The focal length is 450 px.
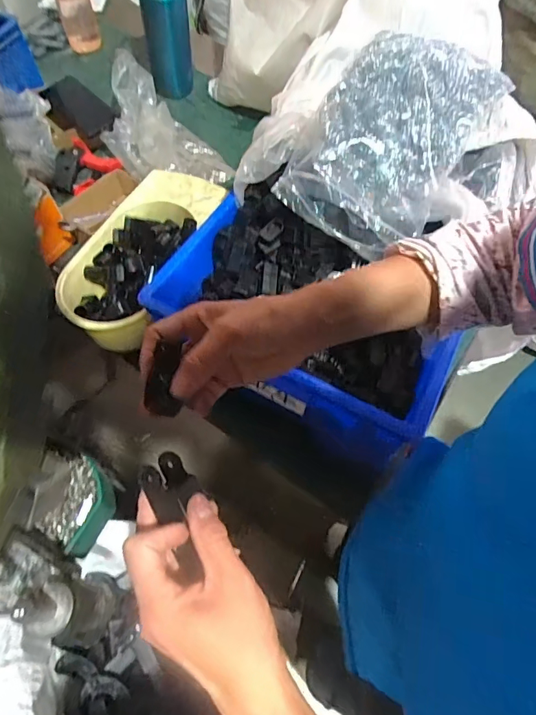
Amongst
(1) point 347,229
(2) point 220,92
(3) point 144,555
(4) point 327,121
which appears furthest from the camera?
(2) point 220,92

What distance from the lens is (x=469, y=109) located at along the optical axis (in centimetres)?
49.2

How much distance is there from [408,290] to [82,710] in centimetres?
75.9

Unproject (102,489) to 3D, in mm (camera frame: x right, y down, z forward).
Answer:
(-172, 138, 469)

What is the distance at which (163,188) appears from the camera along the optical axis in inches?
25.02

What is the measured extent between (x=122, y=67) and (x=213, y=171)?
8.27 inches

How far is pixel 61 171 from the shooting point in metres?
0.719

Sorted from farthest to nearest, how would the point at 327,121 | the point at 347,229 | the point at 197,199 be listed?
the point at 197,199 > the point at 347,229 > the point at 327,121

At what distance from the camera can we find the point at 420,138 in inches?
18.56

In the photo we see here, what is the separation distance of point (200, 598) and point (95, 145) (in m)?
0.733

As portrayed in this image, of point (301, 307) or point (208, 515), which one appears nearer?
point (208, 515)

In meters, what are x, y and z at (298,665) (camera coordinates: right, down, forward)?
(0.074, 0.742, 1.083)

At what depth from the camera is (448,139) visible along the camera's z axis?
0.474m

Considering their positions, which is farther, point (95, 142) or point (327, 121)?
point (95, 142)

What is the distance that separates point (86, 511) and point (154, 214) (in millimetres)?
403

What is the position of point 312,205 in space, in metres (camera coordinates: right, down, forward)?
(0.053, -0.180, 0.533)

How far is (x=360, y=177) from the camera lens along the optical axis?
0.514 meters

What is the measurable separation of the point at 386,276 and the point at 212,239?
0.286 metres

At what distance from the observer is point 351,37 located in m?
0.570

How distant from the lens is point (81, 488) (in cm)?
47.6

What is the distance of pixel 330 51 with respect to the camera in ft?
1.871

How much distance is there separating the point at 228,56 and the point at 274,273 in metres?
0.420

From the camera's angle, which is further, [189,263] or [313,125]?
[189,263]
